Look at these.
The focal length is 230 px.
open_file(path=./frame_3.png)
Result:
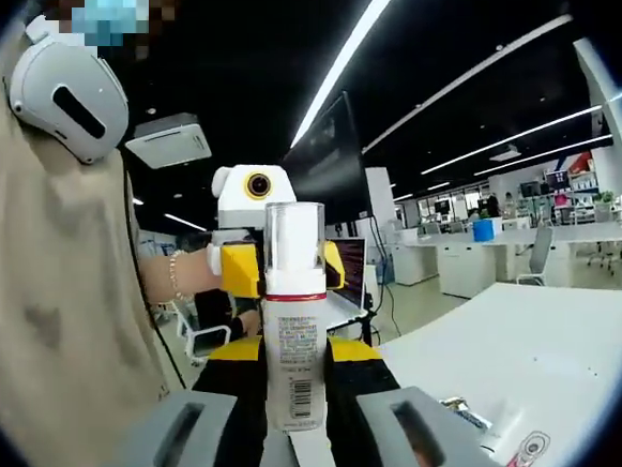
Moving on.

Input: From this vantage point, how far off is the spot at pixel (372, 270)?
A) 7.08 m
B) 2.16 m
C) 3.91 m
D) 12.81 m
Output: B
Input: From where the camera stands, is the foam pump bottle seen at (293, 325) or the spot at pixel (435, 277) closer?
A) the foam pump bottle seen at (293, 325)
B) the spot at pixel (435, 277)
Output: A
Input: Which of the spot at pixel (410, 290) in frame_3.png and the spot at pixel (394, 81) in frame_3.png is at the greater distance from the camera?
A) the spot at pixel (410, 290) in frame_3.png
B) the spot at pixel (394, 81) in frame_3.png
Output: A
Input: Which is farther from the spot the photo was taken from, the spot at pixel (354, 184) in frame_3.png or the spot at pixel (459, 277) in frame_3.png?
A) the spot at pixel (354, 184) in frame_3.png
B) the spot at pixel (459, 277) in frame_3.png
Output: B
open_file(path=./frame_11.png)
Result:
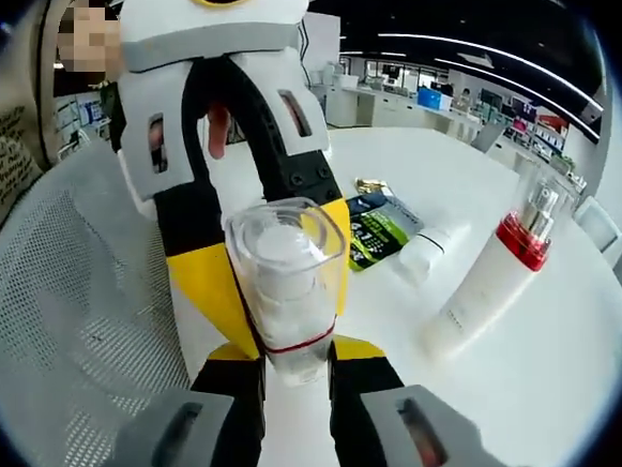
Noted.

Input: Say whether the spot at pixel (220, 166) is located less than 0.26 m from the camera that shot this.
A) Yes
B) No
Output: B
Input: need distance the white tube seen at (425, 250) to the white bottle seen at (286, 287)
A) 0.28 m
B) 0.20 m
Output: B
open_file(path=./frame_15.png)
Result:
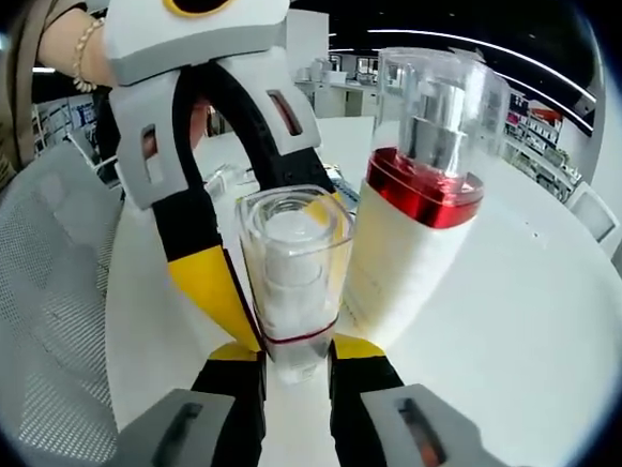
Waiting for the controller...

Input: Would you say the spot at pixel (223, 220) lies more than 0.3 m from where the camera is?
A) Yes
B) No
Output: B
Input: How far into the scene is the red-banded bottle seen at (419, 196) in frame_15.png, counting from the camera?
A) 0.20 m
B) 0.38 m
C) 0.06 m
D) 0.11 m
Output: C
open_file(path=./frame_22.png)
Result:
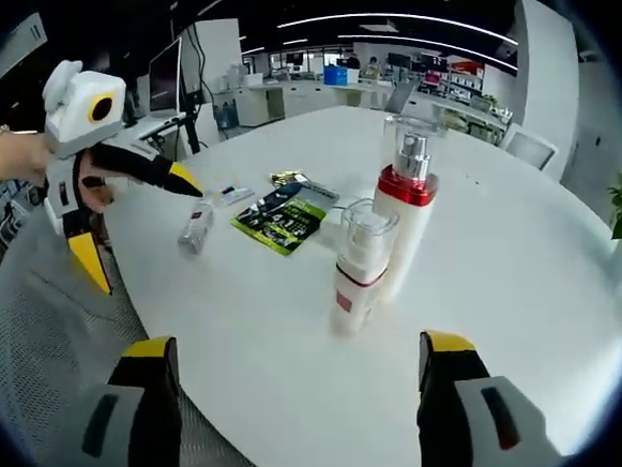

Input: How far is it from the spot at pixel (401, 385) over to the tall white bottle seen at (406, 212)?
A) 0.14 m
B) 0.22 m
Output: A
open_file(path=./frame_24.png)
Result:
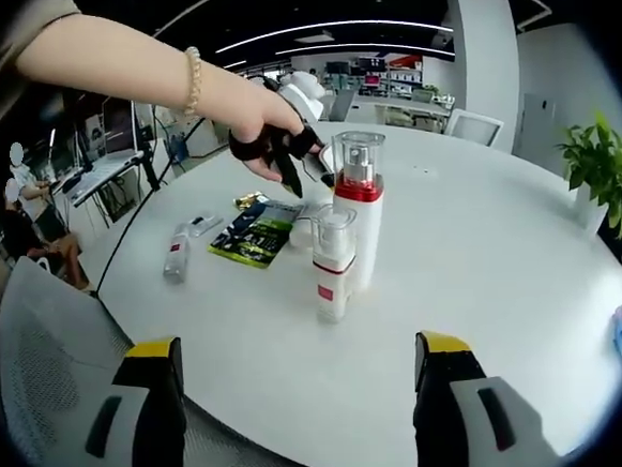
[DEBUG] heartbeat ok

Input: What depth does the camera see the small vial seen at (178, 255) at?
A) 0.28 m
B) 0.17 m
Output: A
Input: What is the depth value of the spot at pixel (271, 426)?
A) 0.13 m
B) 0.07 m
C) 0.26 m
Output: A
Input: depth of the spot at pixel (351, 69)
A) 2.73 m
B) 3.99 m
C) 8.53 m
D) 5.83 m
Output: B
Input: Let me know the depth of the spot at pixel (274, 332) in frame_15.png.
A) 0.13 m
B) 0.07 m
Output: B
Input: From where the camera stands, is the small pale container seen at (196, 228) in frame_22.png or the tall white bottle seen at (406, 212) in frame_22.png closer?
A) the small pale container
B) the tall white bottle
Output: B
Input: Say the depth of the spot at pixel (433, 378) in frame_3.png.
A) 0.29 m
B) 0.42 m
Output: B
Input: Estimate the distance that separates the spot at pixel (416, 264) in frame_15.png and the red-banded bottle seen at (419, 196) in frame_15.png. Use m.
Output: 0.02 m
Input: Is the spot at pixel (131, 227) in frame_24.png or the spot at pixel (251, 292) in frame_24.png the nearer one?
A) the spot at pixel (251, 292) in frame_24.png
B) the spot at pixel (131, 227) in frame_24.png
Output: A
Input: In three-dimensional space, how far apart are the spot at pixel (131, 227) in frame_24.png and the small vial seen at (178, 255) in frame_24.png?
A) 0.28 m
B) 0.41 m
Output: A
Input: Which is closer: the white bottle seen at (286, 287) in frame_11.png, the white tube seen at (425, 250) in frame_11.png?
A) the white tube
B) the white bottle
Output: B
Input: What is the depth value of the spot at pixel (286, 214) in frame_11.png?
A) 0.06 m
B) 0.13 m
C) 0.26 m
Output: A
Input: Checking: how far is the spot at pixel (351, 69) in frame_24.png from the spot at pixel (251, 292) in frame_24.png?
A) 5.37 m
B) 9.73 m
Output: A
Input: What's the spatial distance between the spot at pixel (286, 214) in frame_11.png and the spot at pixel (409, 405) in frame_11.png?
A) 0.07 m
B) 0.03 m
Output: A
